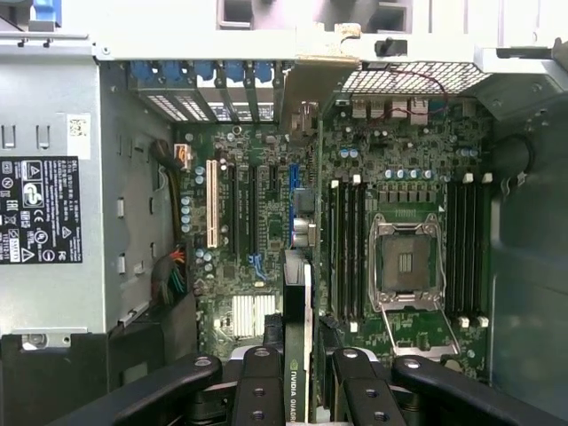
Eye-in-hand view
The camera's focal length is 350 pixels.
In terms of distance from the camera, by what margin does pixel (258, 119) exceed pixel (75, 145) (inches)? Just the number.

5.2

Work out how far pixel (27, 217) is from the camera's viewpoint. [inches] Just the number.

8.1

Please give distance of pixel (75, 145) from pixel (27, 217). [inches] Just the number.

2.0

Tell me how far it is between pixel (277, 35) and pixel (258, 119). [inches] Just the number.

5.4

